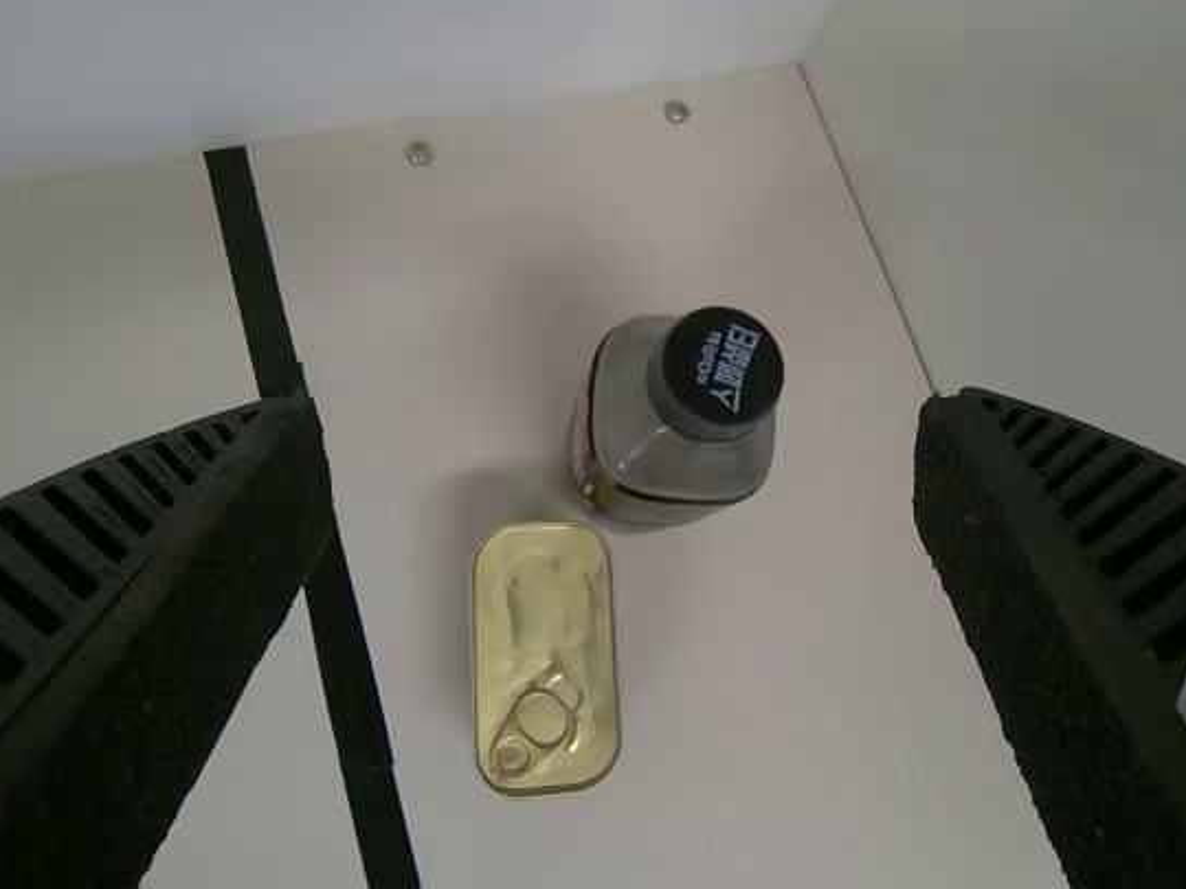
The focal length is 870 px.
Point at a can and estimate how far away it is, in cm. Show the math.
Location: (543, 602)
Edges: (538, 522), (549, 790)
Size in the image = √((549 - 538)² + (790 - 522)²) = 268 px
Real size ≈ 9.9 cm
Distance from the camera = focal length × real size / size in the image = 870 × 9.9 / 268 = 32.1 cm
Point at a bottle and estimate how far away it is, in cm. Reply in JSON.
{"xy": [675, 407], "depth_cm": 25.5}
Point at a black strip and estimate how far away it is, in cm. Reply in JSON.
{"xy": [343, 657], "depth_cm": 35.7}
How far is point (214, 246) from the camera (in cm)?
39.7
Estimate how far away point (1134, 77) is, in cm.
30.9
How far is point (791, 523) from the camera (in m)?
0.423
